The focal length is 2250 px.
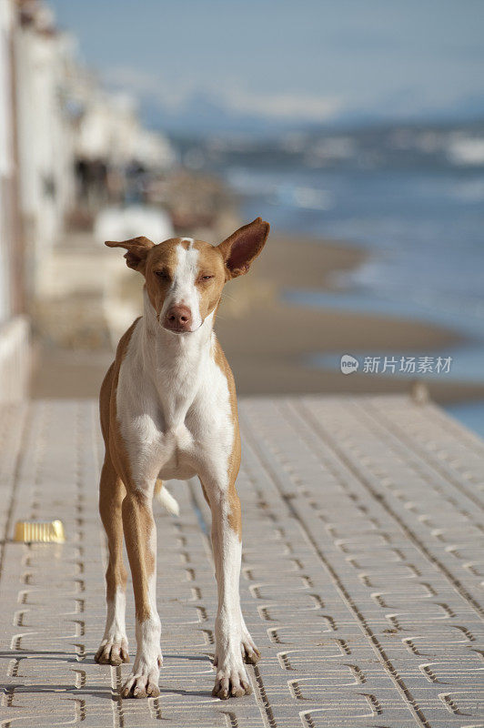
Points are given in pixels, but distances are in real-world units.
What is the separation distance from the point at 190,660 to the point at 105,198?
33.4 meters

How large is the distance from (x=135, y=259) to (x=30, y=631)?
2137 millimetres

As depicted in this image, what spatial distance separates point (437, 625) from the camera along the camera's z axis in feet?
30.6

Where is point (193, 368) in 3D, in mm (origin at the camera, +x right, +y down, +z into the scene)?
(-163, 14, 7531)

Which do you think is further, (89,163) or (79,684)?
(89,163)

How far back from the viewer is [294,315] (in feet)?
112

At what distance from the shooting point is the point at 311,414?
18.5 meters

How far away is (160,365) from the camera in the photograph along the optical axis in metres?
7.52

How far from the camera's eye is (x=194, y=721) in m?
7.42

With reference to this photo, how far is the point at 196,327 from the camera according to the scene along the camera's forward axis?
7.06 m

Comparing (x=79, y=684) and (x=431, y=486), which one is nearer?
(x=79, y=684)

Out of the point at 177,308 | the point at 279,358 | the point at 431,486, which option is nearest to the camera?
the point at 177,308

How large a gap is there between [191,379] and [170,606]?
2408 millimetres

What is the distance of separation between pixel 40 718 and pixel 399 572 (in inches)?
139

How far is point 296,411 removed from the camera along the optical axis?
18.6 meters

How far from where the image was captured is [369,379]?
2530 cm

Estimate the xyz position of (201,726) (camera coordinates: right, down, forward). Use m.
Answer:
(-0.13, 1.18, 7.34)

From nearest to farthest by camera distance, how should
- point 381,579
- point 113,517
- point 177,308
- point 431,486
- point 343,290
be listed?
1. point 177,308
2. point 113,517
3. point 381,579
4. point 431,486
5. point 343,290

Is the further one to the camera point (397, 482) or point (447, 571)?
point (397, 482)

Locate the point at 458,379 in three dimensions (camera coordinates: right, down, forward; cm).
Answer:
(242, 17, 2520)

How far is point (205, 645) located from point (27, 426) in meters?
8.55

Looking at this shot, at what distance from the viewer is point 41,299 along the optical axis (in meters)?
26.6

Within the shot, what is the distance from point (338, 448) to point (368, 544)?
14.7 feet
